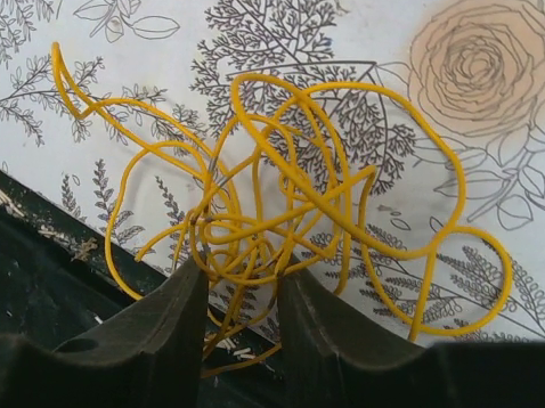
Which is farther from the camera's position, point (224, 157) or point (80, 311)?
point (80, 311)

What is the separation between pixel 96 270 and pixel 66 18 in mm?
107

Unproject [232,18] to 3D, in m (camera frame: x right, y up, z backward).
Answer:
(-0.014, 0.063, -0.152)

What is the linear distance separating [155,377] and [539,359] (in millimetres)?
50

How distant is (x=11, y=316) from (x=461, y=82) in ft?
0.710

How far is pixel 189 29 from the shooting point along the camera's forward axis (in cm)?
15.8

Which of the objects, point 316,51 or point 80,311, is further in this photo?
point 80,311

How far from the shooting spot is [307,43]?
0.144m

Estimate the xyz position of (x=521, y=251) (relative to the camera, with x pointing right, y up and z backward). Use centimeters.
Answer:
(7.0, -1.3, -12.8)

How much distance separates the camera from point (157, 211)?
0.170 meters

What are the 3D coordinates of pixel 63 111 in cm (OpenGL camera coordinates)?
(-8.7, 3.9, -18.2)

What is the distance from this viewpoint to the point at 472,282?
13.4 centimetres

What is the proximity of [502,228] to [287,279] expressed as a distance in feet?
0.207

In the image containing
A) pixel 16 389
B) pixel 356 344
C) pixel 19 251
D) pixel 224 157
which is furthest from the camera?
pixel 19 251

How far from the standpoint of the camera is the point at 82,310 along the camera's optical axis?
0.195 meters

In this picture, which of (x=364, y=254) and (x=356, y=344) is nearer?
(x=356, y=344)

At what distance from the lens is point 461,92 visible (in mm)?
130

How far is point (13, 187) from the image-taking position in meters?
0.209

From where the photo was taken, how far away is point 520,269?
12.9cm

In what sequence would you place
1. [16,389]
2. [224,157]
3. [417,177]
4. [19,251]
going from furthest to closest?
1. [19,251]
2. [224,157]
3. [417,177]
4. [16,389]

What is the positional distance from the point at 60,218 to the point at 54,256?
18 millimetres

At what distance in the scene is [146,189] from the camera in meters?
0.171
